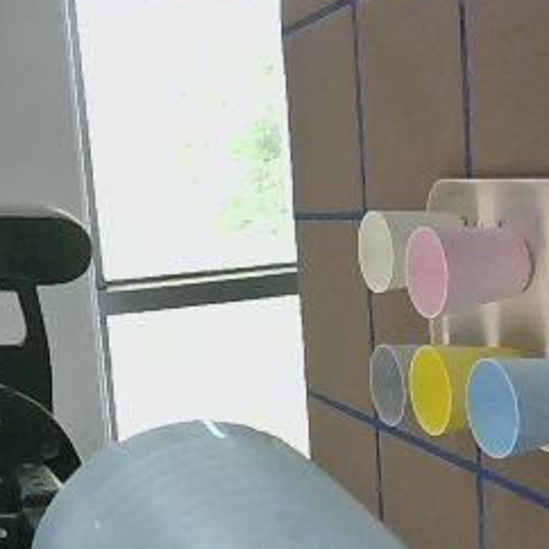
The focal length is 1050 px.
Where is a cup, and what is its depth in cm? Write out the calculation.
Location: (457, 264)
Endpoints: (407, 278), (525, 244)
Size in the image = √((525 − 407)² + (278 − 244)²) = 123 px
Physical size ≈ 10.0 cm
Depth = focal length × physical size ÷ size in the image = 1050 × 10.0 ÷ 123 = 85.4 cm
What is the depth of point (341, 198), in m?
1.26
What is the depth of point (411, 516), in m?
1.18
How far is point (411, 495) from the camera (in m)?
1.18
